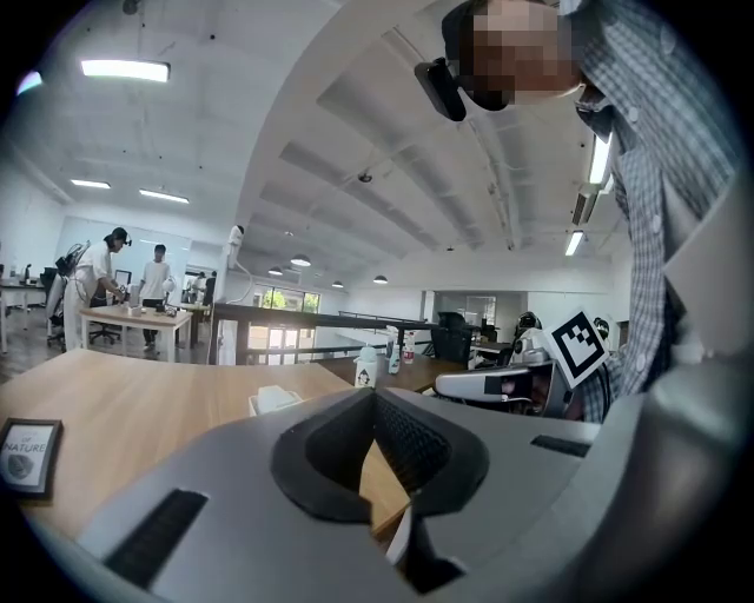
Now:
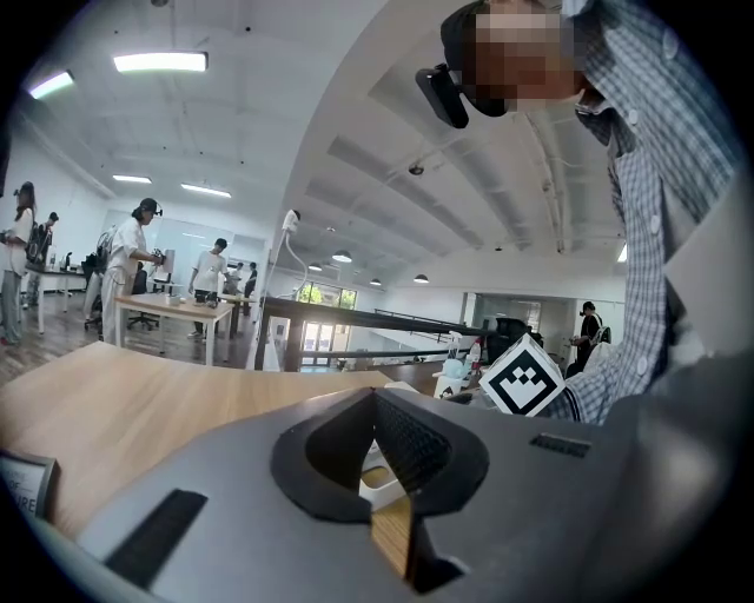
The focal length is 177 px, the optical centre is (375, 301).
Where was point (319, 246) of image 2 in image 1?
[279, 250]
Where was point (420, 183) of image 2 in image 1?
[373, 188]
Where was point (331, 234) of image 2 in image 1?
[290, 239]
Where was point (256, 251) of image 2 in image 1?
[214, 256]
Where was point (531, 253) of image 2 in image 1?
[483, 252]
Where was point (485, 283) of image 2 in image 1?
[442, 281]
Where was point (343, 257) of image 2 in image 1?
[302, 261]
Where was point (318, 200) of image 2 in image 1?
[276, 205]
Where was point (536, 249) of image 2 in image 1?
[488, 247]
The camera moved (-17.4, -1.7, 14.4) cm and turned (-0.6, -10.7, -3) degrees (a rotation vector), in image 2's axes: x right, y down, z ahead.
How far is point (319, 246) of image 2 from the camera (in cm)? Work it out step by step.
Match in image 1: (279, 250)
Lens distortion: too large to triangulate
Depth by eye: about 596.9 cm
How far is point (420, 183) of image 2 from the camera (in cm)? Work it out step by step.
Match in image 1: (373, 188)
Lens distortion: too large to triangulate
Depth by eye: about 310.5 cm
